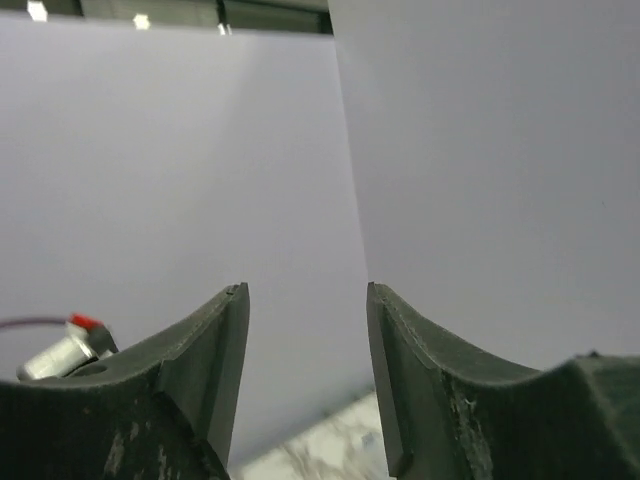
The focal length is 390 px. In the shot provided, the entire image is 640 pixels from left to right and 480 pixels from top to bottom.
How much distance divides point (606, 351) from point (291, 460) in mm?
630

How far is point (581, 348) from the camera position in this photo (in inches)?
26.82

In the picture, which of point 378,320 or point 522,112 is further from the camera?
point 522,112

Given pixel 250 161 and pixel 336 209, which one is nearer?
pixel 250 161

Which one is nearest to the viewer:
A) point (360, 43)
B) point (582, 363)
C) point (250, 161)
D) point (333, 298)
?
point (582, 363)

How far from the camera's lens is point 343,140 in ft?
3.300

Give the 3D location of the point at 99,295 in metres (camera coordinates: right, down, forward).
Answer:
(-0.404, 0.095, 0.702)

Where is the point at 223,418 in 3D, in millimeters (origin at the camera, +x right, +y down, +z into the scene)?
(-27, 48, 106)

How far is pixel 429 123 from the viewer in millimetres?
818

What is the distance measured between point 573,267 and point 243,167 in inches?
25.95

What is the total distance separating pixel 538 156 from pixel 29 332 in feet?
2.966

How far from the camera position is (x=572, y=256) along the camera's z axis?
655 mm

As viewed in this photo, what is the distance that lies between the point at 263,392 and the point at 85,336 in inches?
28.05

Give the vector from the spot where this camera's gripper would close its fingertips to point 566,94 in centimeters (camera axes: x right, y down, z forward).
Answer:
(38.3, -24.9, 45.1)

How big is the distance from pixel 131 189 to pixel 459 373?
0.767 m

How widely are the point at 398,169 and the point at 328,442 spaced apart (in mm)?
635

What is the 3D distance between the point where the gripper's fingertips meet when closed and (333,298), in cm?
88.4

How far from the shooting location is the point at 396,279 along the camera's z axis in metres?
1.020

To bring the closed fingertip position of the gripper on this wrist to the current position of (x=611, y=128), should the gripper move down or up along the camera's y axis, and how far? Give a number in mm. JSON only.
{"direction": "up", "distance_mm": 186}

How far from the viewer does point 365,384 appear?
3.527 feet

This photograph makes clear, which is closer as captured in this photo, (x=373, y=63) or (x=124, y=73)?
(x=124, y=73)

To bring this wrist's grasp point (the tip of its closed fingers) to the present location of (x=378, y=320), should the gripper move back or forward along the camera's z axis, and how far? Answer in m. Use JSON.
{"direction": "back", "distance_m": 0.033}

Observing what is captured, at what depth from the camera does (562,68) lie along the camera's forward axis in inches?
23.39

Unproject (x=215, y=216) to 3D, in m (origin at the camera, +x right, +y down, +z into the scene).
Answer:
(-0.225, -0.055, 0.819)

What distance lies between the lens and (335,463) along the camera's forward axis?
0.790 meters

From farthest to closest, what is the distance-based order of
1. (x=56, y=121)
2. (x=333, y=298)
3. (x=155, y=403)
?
(x=333, y=298), (x=56, y=121), (x=155, y=403)

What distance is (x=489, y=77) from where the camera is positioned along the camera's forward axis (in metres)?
0.691
